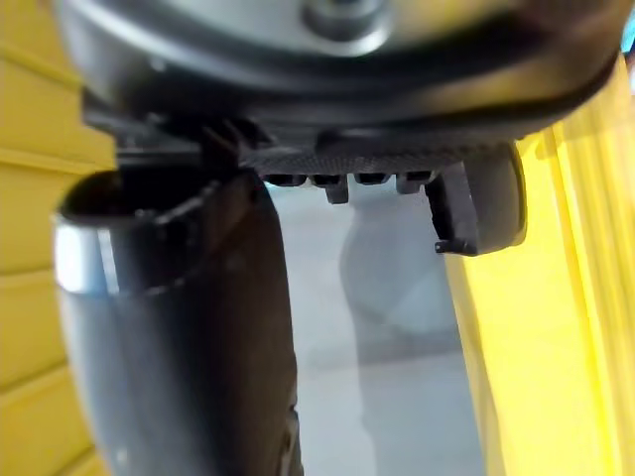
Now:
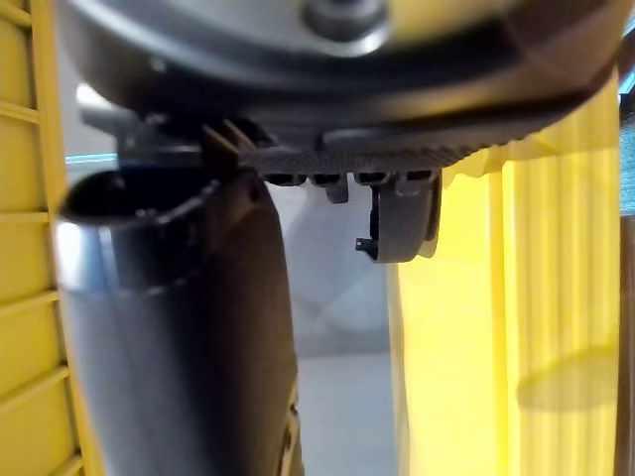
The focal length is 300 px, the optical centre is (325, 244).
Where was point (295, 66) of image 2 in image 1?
on the gripper
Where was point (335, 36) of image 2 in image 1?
on the gripper
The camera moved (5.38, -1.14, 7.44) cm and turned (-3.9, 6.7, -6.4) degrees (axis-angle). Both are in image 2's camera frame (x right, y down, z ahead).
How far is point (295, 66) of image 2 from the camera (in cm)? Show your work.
Match in image 1: it moves with the camera, so can't triangulate
Depth by eye ≈ 4.7 cm
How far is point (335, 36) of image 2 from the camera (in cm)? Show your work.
Match in image 1: it moves with the camera, so can't triangulate
Depth by eye ≈ 4.5 cm
